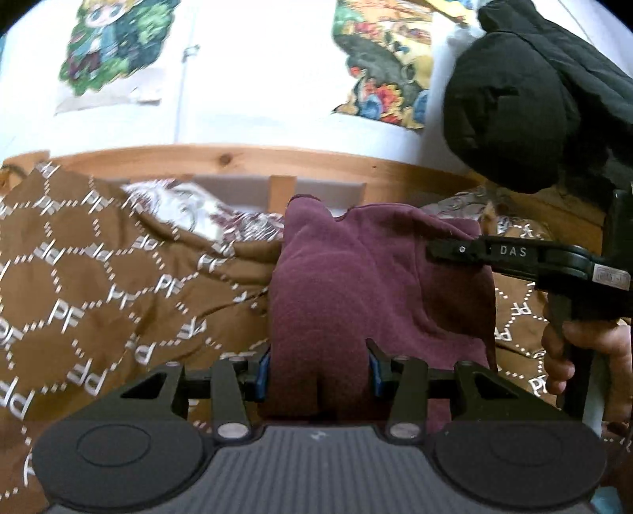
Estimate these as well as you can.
the surface at [210, 90] depth estimate - 46.6 cm
the surface at [384, 170] depth value - 56.1 cm
the surface at [287, 111] depth from viewpoint - 52.7 cm
deeper object, the surface at [389, 467] vs the surface at [310, 150] - the surface at [310, 150]
camera range to the surface at [280, 148] - 49.7 cm
